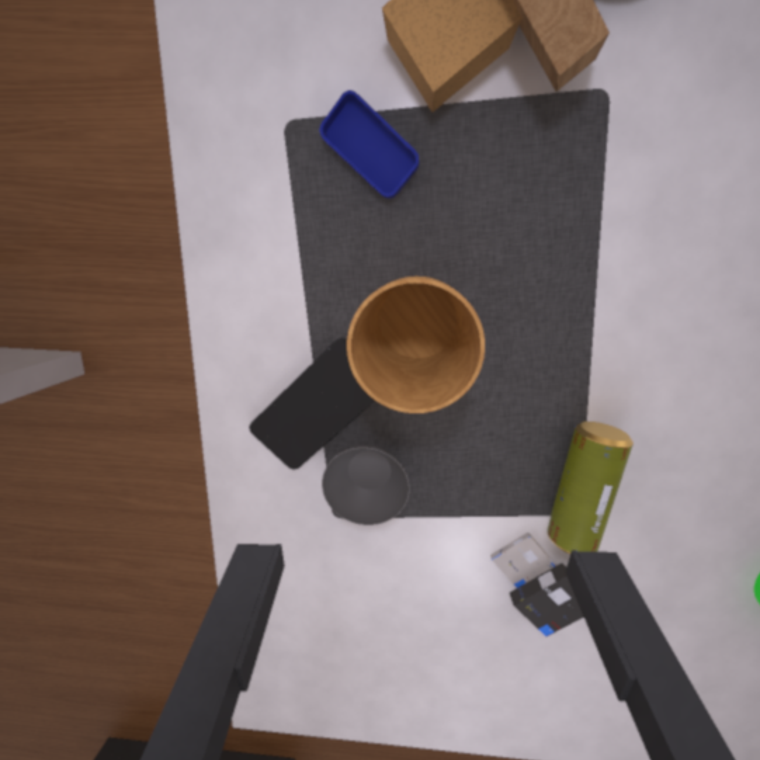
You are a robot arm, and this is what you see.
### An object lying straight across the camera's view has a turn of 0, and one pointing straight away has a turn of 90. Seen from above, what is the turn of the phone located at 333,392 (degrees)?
44

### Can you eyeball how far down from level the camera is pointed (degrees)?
72

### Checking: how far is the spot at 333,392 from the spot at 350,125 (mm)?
254

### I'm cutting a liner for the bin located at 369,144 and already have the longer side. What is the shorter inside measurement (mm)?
41

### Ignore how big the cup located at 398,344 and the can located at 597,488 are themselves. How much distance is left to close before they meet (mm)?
148

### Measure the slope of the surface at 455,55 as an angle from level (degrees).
0

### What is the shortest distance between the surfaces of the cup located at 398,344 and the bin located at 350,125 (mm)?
74

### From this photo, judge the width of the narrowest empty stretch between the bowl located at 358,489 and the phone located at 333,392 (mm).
22

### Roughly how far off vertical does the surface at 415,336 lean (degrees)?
90

